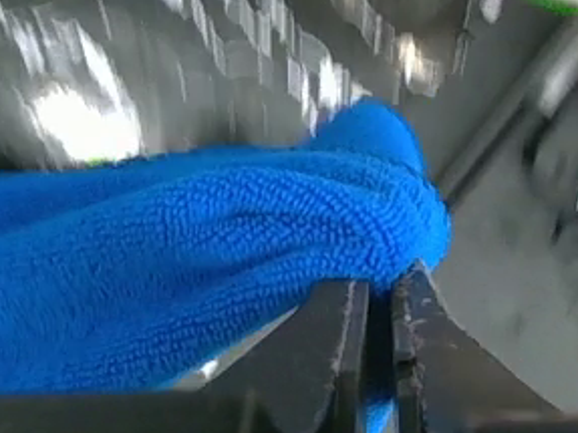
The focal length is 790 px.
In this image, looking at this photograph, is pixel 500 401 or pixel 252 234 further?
pixel 252 234

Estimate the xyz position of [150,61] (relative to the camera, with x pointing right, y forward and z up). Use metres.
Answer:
(-0.048, 0.282, 0.055)

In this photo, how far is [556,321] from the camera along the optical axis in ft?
1.12

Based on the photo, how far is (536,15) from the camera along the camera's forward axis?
1.080 ft

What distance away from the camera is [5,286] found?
14.4 centimetres

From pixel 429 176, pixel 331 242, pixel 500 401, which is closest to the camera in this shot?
pixel 500 401

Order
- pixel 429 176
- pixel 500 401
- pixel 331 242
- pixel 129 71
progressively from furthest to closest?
pixel 429 176 → pixel 129 71 → pixel 331 242 → pixel 500 401

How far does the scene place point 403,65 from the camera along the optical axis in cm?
31.2

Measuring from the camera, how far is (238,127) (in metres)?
0.29

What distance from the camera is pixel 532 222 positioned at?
0.34 m

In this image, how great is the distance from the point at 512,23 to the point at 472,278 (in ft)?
0.36

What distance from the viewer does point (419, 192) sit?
0.13 metres

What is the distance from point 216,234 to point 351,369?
0.05m

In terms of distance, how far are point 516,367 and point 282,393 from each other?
0.090 feet

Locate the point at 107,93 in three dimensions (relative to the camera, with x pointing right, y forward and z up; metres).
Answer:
(-0.062, 0.279, 0.043)

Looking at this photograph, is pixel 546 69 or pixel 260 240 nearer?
pixel 260 240

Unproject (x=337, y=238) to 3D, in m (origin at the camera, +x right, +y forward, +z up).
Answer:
(0.008, 0.123, -0.003)

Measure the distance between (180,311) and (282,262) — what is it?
2.0 centimetres

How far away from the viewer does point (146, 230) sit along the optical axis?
0.14 m

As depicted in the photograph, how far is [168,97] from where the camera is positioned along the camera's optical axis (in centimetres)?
28.5

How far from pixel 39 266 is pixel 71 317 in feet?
0.04
